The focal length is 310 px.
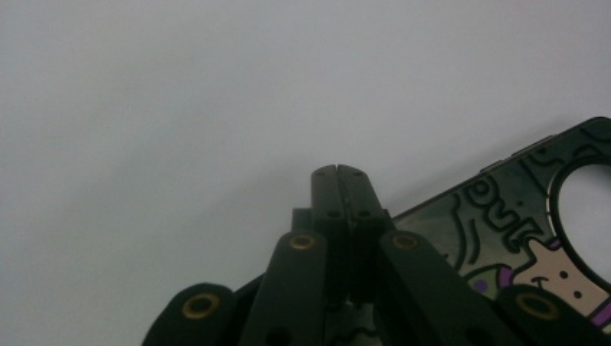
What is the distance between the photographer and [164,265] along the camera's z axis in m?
0.11

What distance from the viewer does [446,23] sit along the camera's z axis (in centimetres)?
16.0

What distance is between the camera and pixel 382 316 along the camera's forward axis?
73mm

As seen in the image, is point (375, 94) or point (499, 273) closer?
point (499, 273)

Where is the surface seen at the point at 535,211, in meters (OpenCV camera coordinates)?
(0.071, 0.012, 0.097)

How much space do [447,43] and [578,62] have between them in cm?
7.0

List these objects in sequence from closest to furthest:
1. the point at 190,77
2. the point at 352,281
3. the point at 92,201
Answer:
the point at 352,281 → the point at 92,201 → the point at 190,77

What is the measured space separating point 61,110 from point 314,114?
0.333 feet

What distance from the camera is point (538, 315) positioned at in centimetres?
5.1

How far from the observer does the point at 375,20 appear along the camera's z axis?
0.512ft

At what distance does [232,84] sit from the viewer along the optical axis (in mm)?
135

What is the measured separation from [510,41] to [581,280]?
0.12 m

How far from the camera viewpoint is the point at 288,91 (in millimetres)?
136

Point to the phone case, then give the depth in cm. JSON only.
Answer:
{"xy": [519, 231], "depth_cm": 9.4}

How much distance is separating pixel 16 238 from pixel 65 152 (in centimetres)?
3.3

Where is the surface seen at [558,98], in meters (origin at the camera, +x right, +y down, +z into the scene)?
(0.122, -0.036, 0.150)

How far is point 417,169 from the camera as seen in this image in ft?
0.42

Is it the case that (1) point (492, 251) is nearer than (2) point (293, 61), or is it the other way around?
(1) point (492, 251)
